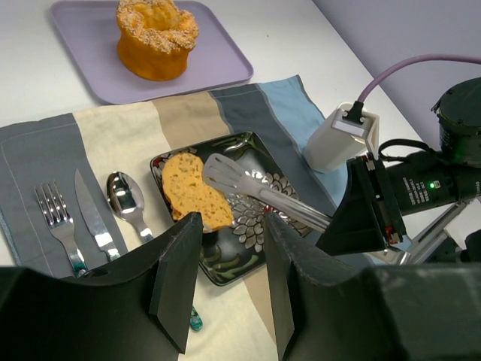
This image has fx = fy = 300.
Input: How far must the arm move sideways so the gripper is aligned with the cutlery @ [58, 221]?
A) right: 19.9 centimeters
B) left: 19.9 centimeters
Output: B) left: 19.9 centimeters
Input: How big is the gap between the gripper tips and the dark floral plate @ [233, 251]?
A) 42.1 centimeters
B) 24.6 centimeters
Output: B) 24.6 centimeters
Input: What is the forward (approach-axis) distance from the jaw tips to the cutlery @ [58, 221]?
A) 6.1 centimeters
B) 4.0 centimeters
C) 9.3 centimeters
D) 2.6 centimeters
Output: C) 9.3 centimeters
